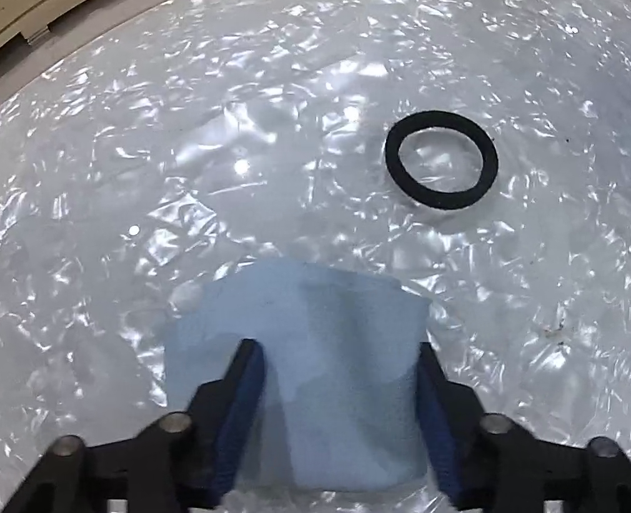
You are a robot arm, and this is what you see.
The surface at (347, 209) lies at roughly 149 mm from the camera.
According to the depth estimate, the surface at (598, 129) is 157 mm from the camera.
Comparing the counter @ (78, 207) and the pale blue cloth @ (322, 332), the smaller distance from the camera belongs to the pale blue cloth.
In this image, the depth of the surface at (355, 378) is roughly 115 mm.
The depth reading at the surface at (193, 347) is 132 mm.
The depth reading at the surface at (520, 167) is 151 mm.
